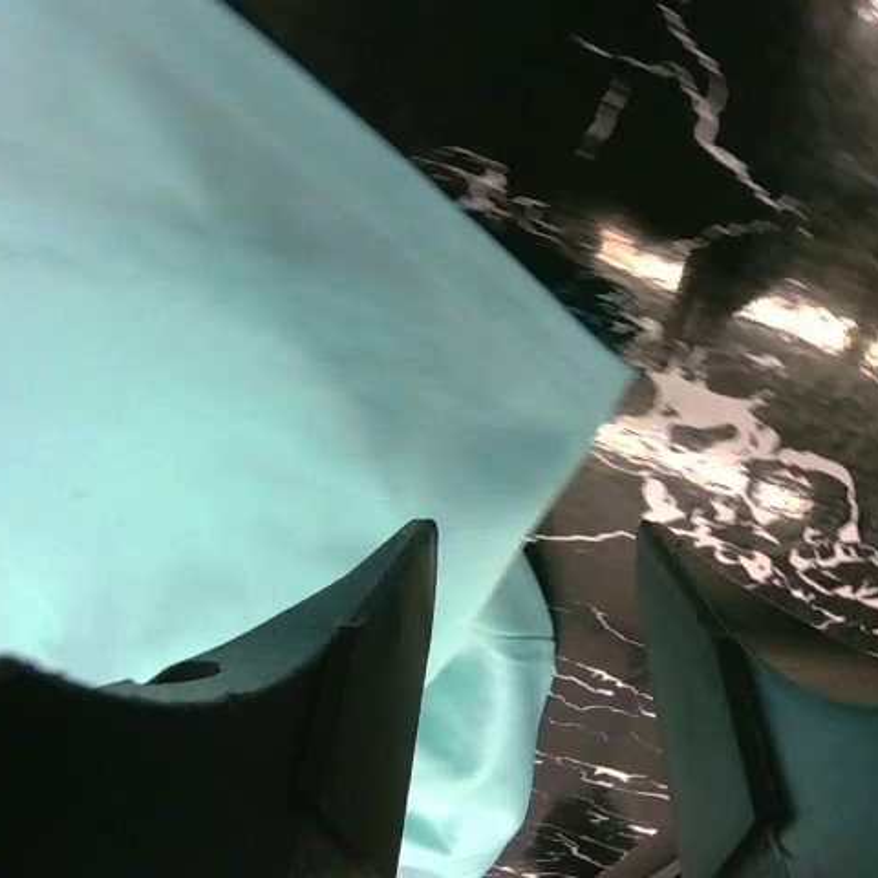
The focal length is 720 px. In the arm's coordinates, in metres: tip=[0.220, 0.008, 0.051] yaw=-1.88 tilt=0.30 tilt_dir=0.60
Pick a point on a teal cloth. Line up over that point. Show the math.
Teal cloth: at (240, 352)
Where the gripper would land: (559, 466)
Error right in the picture ≈ -0.076 m
Error up in the picture ≈ 0.022 m
Picture right, in the arm's axes = (cos(yaw), sin(yaw)) = (cos(-1.88), sin(-1.88)) = (-0.304, -0.953)
Picture up, in the arm's axes = (-sin(yaw), cos(yaw)) = (0.953, -0.304)
Move = error right × picture right + error up × picture up = -0.076 × (-0.304, -0.953) + 0.022 × (0.953, -0.304) = (0.044, 0.066) m
Target = tip + move = (0.220, 0.008) + (0.044, 0.066) = (0.264, 0.074) m
Length of the move = √(0.044² + 0.066²) = 0.079 m
Lined up already (within 0.02 m)? 0.079 ≥ 0.02, so no
